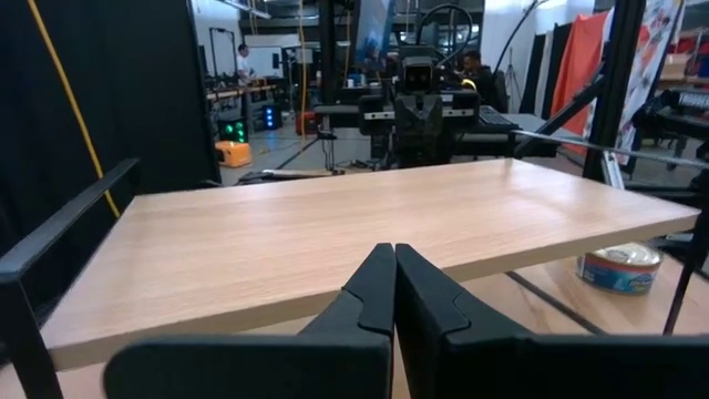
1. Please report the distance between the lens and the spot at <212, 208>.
27.5 centimetres
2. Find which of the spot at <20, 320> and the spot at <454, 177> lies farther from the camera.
The spot at <454, 177>
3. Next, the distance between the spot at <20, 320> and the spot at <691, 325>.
53.3 centimetres
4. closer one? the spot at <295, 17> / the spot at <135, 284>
The spot at <135, 284>
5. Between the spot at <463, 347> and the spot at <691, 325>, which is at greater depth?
The spot at <691, 325>
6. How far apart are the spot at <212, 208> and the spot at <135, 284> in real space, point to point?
10.1 centimetres
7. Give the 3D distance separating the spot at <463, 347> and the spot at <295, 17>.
505.3 centimetres
